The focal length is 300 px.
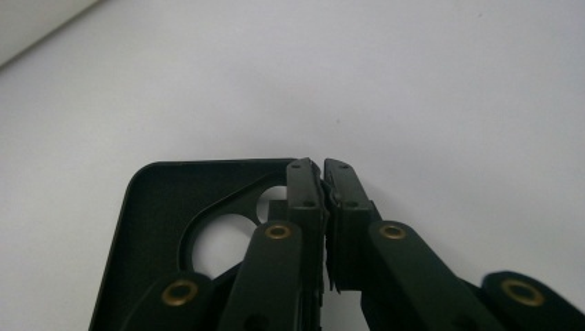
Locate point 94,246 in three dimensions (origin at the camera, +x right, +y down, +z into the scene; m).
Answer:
(-0.081, 0.033, 0.123)

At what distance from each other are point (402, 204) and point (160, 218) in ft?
0.32

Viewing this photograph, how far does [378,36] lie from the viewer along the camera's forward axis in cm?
16.8

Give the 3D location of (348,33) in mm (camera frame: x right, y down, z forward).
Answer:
(32, -74, 169)

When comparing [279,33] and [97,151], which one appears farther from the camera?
[279,33]

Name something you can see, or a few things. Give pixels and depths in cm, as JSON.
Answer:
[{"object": "phone case", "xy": [159, 221], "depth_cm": 10.6}]

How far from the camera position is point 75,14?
167 mm

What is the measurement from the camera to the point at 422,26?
6.72 inches

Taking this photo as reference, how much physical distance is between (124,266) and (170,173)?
1.50 inches

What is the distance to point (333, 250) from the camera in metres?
0.08

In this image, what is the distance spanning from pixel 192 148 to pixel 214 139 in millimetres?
11

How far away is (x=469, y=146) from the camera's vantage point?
5.53 inches

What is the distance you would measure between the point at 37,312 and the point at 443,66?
0.21 m

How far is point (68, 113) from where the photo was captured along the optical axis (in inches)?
5.83

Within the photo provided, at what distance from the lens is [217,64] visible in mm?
160

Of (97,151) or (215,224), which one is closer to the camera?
(215,224)

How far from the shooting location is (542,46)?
165 millimetres

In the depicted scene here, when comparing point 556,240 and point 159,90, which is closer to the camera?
point 556,240
